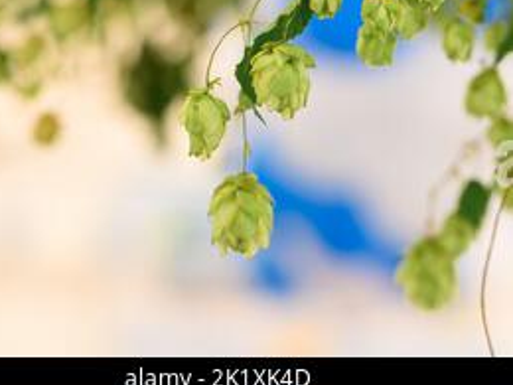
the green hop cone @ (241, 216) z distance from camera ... 98.4 cm
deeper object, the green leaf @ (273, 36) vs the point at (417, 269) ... the point at (417, 269)
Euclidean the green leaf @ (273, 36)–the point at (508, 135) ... 26.2 cm
